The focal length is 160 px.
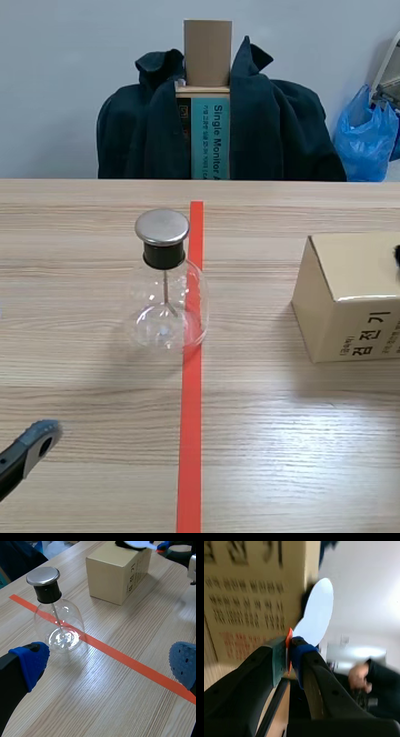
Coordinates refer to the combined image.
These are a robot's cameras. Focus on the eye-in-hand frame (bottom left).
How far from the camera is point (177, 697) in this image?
0.262 m

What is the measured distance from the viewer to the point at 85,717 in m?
0.254

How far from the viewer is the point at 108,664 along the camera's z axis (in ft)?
1.013

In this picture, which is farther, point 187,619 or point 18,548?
point 18,548

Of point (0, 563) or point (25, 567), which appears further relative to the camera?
point (25, 567)

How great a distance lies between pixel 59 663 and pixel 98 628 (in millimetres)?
119

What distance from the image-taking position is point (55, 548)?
2074 mm

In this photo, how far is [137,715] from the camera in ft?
0.820

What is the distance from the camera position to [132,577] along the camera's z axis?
1.298 ft

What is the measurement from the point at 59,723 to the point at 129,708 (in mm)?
115

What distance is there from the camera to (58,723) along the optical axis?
25.1 centimetres

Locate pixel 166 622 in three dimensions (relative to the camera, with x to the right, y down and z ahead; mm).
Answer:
(154, -38, 365)

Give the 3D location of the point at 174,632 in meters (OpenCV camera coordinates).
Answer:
(0.163, -0.014, 0.345)

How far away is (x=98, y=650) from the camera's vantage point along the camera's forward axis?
1.081 ft

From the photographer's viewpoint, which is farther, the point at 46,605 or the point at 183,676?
the point at 46,605

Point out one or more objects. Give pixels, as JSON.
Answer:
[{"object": "glass electroscope", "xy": [56, 619]}]

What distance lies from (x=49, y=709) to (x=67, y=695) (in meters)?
0.037

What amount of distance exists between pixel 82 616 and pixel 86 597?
0.075 m
